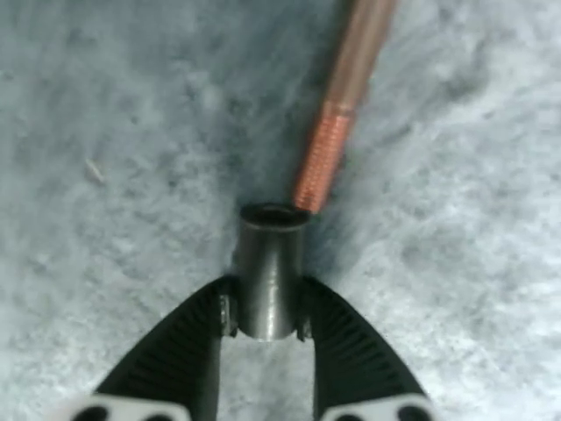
Calculate the distance from pixel 250,384 to the dark sleeve seen at 269,262. Answer in a sentence.

The straight-line distance between pixel 250,384 and the dark sleeve seen at 269,262 is 0.055 meters.

Say which is more distant from the camera: pixel 164,302 or the dark sleeve seen at 269,262. Answer in a sentence.

In terms of distance to the camera, between pixel 164,302 and the dark sleeve seen at 269,262 the larger belongs to pixel 164,302.

Which is the more faraway one, pixel 18,26 or pixel 250,384? Answer in a sentence.

Of the two, pixel 18,26 and pixel 250,384, the farther is pixel 250,384.

